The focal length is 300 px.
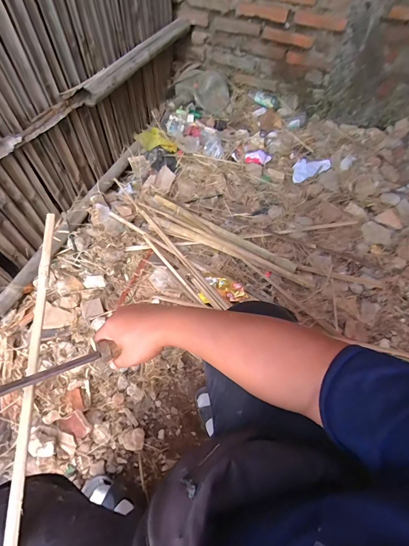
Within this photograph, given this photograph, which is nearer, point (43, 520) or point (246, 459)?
point (246, 459)

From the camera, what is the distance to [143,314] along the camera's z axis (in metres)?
0.420

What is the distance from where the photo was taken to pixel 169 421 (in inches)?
30.19

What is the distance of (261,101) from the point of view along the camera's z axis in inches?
57.61

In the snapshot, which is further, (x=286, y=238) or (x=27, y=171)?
(x=286, y=238)

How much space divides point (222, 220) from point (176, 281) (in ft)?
0.966

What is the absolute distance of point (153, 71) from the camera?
1.297 metres

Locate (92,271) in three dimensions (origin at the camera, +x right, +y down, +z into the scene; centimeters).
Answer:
(-34.2, -0.3, 92.0)

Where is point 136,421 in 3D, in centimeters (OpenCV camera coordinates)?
(-16.9, 37.0, 75.3)

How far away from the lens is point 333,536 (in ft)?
0.801

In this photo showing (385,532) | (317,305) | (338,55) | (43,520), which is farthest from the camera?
(338,55)

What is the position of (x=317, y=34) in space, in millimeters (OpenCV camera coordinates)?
(491, -1035, 1310)

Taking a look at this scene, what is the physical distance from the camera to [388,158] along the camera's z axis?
1.327 metres

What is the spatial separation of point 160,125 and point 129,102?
0.599 ft

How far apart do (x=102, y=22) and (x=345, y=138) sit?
3.607 ft

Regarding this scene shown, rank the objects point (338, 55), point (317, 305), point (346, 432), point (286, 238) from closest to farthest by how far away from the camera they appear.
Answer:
point (346, 432)
point (317, 305)
point (286, 238)
point (338, 55)

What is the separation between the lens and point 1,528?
329 millimetres

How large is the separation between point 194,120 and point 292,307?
995 mm

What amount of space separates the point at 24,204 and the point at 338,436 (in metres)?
0.927

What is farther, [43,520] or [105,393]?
[105,393]

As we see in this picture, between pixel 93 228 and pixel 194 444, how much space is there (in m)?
0.733

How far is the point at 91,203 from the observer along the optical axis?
3.380 ft

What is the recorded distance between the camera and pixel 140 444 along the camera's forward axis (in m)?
0.713
